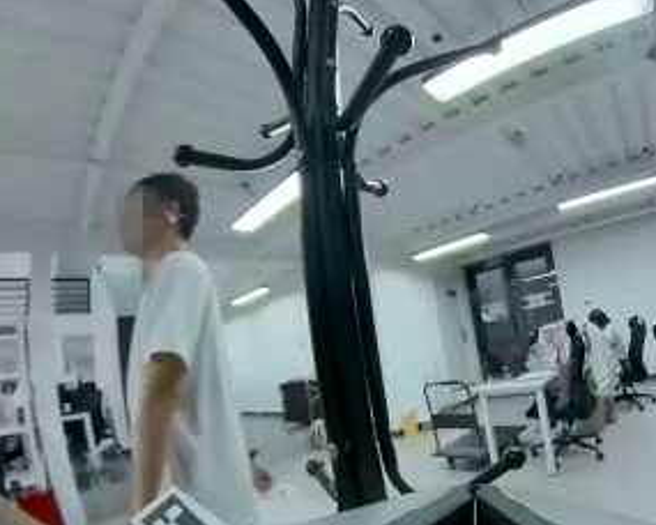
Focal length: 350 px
### distance camera the surface at column 231, row 277
5.41 m

### Kindly provide the distance between the surface at column 346, row 3 and the surface at column 286, row 252.
3.41 m

### How far is the surface at column 507, row 249 from me, looking through this camera?
4.22 m

### Okay, the surface at column 539, row 344 versus the surface at column 346, row 3: which one's closer to the camera?
The surface at column 346, row 3

